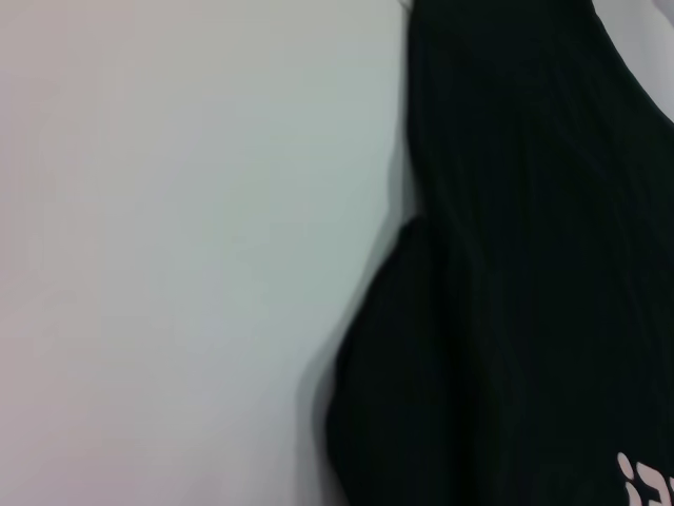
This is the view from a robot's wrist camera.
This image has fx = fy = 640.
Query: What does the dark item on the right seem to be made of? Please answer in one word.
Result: Fabric
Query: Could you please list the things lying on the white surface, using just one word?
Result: Garment
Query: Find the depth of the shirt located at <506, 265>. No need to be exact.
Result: 32cm
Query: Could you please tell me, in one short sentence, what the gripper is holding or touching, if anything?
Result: No gripper is visible in the photo, so I can't tell whether it is holding or touching anything.
